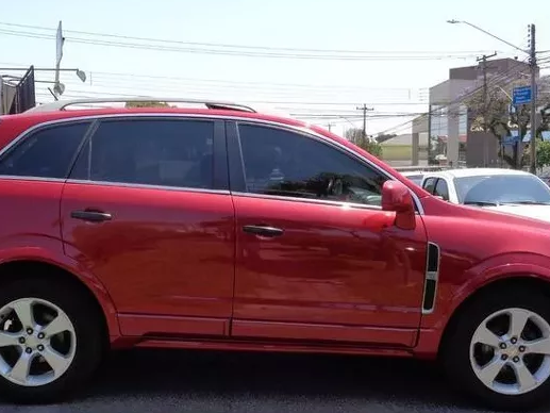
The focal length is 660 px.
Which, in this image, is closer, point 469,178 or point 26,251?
point 26,251

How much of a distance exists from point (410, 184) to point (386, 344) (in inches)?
41.2

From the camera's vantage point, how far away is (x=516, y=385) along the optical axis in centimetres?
424

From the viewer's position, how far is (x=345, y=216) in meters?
4.15

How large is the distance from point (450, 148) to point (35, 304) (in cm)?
7750

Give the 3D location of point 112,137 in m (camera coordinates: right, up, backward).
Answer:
(-1.07, 0.45, -4.35)

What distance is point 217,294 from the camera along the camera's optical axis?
4.12 metres

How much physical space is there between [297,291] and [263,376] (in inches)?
40.3

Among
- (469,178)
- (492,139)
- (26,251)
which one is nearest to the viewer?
(26,251)

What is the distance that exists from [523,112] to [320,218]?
5315 centimetres

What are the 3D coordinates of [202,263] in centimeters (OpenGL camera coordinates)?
(-45, -35, -410)

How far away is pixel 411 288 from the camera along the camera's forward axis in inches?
163

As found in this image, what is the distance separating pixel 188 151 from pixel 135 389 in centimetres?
165

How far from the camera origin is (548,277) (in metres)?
4.18

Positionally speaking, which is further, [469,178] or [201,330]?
[469,178]

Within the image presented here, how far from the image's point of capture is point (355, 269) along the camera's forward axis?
162 inches

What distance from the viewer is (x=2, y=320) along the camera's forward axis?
4132mm

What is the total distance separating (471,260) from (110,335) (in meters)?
2.33

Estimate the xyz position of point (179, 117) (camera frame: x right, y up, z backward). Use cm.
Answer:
(-63, 59, -439)

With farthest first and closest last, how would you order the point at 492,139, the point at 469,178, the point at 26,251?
1. the point at 492,139
2. the point at 469,178
3. the point at 26,251

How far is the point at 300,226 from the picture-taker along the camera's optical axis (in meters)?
4.11

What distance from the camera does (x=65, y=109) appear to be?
14.8ft
